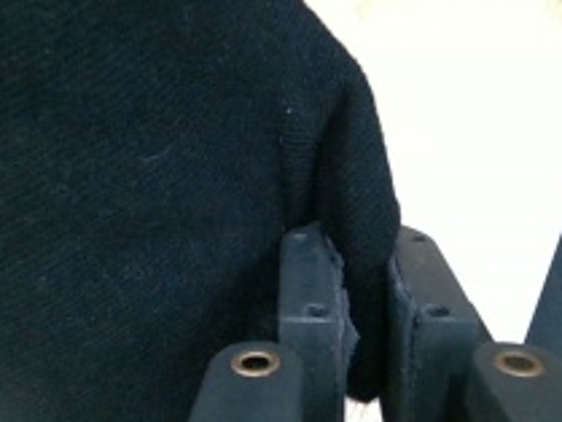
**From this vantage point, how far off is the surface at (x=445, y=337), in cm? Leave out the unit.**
7.3

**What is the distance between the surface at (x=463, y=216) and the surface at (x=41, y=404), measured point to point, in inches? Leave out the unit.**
3.7

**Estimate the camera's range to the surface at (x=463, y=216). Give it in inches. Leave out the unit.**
5.2

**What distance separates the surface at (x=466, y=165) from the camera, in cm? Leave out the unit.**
13.5

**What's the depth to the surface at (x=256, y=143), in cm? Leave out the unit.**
9.1

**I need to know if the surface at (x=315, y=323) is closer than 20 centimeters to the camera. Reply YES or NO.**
YES

